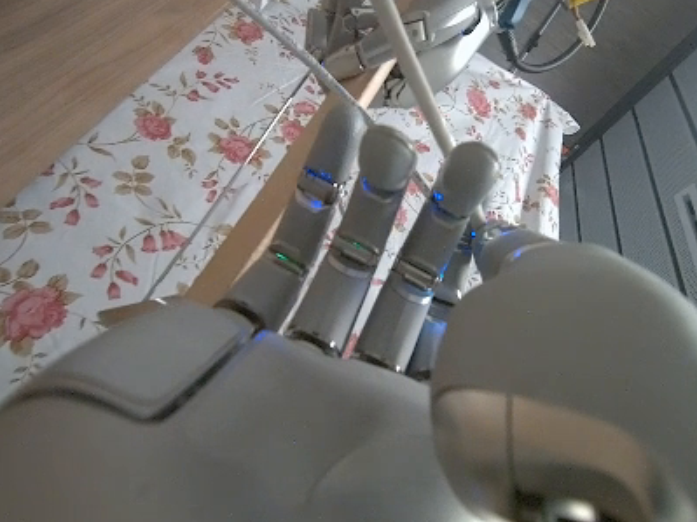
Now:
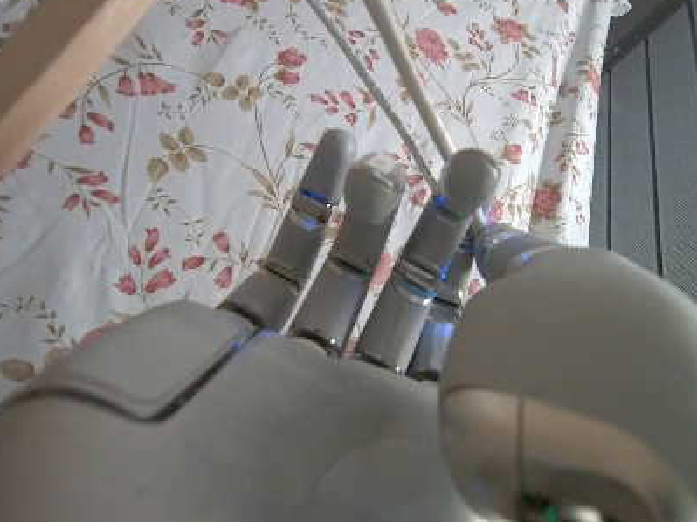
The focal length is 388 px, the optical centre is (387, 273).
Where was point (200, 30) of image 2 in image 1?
[213, 189]
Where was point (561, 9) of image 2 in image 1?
[519, 137]
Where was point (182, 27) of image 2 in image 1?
[198, 187]
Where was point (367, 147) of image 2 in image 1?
hidden
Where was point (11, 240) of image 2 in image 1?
hidden
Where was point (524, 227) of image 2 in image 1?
hidden
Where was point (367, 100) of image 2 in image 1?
hidden
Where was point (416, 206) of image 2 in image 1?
hidden
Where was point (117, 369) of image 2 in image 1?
on the gripper
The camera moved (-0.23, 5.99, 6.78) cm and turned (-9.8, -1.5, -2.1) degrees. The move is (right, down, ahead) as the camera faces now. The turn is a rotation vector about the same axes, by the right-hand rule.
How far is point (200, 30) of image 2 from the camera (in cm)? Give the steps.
Same point in image 1: (213, 189)
Lens distortion: small, but non-square pixels can throw off triangulation
Depth by eye ~ 48.9 cm
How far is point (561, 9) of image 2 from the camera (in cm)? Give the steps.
Same point in image 1: (519, 137)
Lens distortion: small, but non-square pixels can throw off triangulation
Depth by eye ~ 85.7 cm
